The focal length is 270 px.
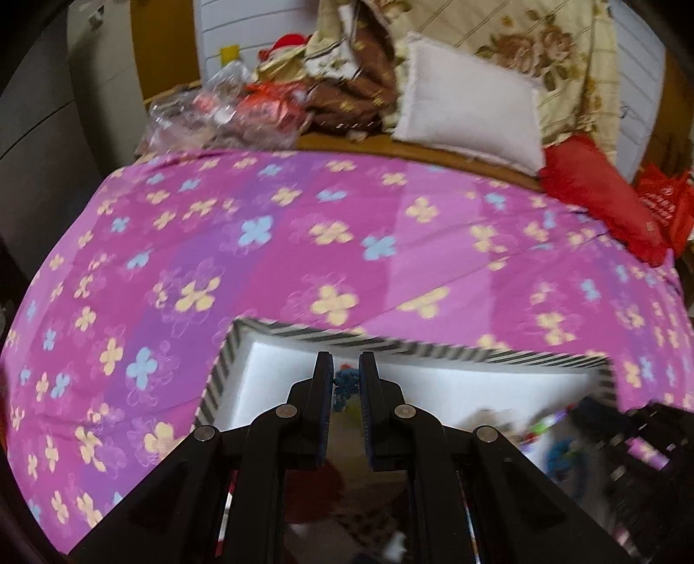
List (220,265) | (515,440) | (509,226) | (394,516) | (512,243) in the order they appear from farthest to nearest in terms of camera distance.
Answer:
(509,226) > (512,243) > (220,265) > (515,440) > (394,516)

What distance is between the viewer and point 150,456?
0.14 m

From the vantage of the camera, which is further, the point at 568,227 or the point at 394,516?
the point at 568,227

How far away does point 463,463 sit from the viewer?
2.42 inches

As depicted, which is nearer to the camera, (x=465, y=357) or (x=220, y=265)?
(x=465, y=357)

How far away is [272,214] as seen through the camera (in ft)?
1.01

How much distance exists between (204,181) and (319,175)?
19.4 centimetres

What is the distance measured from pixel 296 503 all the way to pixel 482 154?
0.69m

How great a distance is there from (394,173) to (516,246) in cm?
20.9

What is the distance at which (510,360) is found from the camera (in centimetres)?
16.9

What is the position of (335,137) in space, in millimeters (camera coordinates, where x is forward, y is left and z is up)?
(554, 27, 362)

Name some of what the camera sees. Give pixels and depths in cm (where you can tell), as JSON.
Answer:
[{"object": "striped box", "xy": [304, 333], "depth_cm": 17.5}, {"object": "red cushion", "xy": [599, 190]}, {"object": "white pillow", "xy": [469, 108], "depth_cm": 47.8}, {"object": "bedspread", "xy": [304, 242], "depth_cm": 27.7}]

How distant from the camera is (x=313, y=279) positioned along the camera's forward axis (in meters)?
0.25

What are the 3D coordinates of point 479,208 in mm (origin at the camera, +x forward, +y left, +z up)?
(319, -179, 113)

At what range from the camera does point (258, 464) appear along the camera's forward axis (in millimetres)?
53

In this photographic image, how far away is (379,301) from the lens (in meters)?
0.23

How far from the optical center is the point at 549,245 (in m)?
0.26

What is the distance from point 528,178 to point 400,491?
0.68 m
